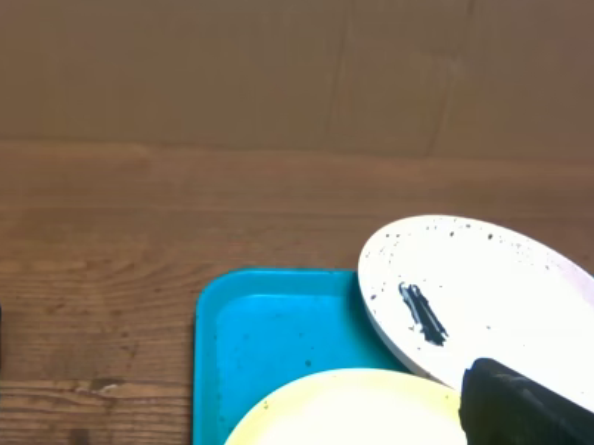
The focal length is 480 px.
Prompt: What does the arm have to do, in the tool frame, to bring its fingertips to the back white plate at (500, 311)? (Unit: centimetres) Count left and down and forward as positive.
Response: -19.9, 14.8, 21.2

